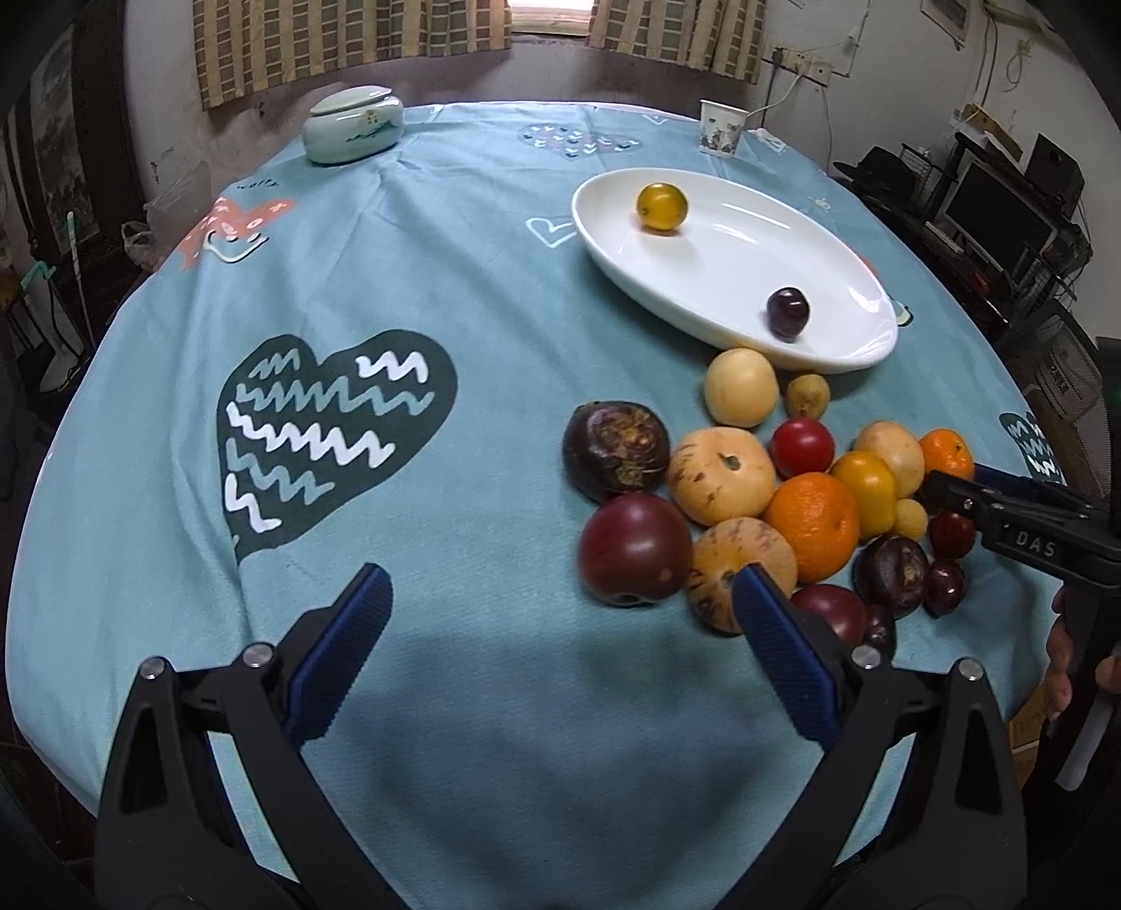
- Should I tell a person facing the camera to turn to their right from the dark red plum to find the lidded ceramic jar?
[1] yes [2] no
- [1]
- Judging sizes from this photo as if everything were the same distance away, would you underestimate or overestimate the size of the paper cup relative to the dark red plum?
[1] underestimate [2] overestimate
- [1]
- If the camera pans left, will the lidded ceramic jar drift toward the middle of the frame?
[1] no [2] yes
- [2]
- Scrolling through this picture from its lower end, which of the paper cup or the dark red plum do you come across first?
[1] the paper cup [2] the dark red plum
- [2]
